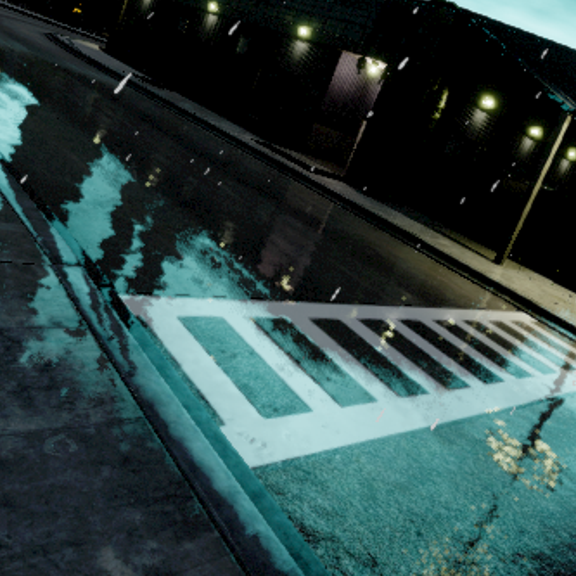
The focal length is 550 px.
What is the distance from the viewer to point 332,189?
62.7 feet

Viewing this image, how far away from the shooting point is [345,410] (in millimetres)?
6085

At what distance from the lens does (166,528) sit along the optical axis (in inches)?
141

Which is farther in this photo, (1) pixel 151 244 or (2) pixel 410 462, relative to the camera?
(1) pixel 151 244

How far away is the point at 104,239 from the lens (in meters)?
8.01

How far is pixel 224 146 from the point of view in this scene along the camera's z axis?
2101 cm

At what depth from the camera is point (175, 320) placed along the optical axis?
259 inches

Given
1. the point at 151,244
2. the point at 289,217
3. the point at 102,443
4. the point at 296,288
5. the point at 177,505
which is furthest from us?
the point at 289,217

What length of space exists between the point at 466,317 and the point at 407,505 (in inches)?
270

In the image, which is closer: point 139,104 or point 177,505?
point 177,505

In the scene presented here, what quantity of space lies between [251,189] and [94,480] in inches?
476

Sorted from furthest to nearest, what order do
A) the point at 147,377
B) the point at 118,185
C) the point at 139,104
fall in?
1. the point at 139,104
2. the point at 118,185
3. the point at 147,377

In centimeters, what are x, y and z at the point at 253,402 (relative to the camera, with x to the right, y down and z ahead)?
(-30, 104, 563)

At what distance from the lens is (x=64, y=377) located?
4515 millimetres

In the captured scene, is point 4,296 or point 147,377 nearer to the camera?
point 147,377

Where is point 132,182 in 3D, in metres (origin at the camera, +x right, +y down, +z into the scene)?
(-3.06, -2.17, 11.29)

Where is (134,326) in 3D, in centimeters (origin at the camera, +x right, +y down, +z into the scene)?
(-153, 33, 600)

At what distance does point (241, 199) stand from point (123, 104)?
1046 cm

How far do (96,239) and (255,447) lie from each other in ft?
13.9

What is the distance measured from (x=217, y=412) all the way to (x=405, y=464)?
1.87 metres

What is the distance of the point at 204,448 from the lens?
4.29m

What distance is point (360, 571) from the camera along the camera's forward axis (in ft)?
13.7

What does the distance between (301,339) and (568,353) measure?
23.6ft
